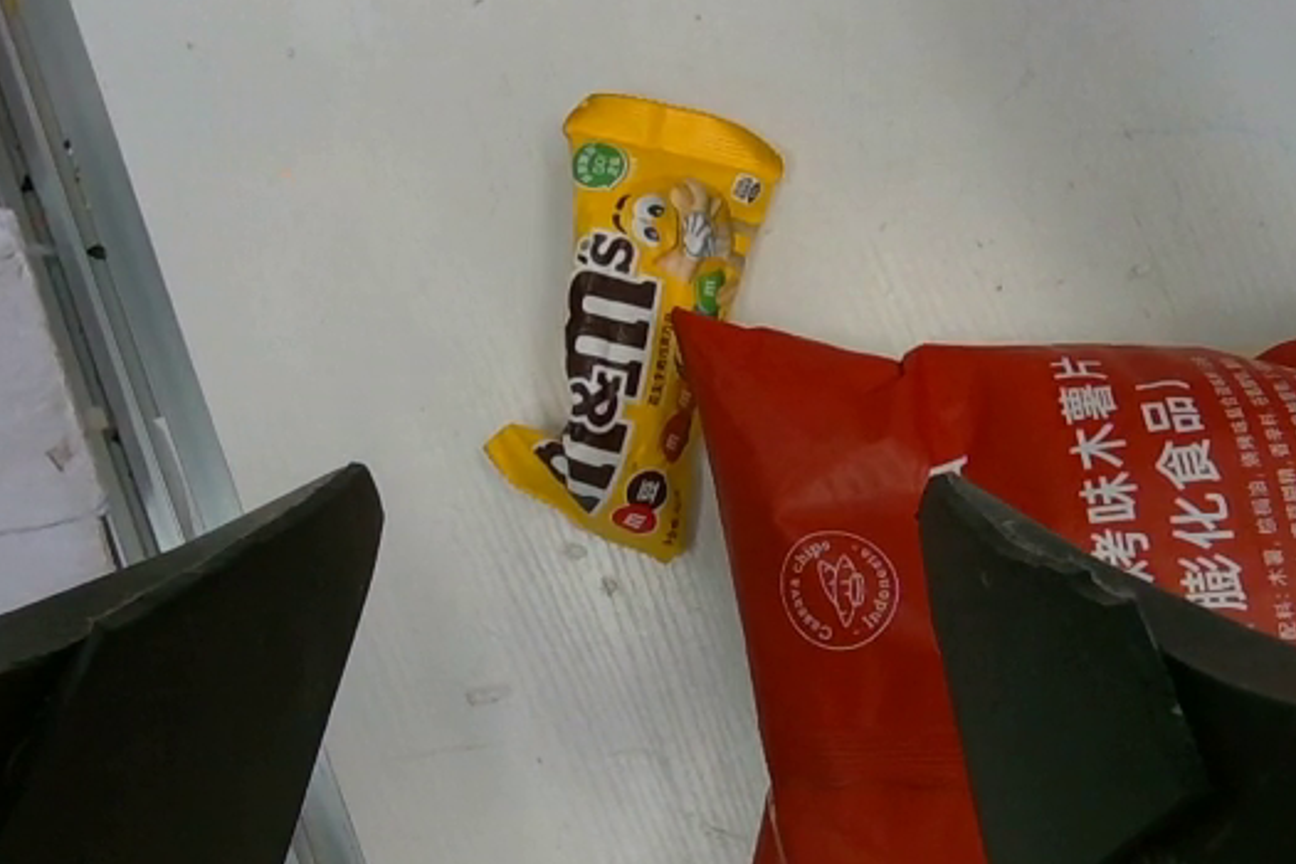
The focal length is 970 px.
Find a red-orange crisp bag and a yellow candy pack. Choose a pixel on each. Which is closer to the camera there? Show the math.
Red-orange crisp bag: pixel (1292, 487), depth ≈ 18.7 cm
Yellow candy pack: pixel (677, 183), depth ≈ 27.2 cm
Depths: 18.7 < 27.2
Closer: red-orange crisp bag
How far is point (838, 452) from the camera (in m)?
0.221
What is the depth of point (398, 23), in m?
0.314
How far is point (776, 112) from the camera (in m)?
0.294
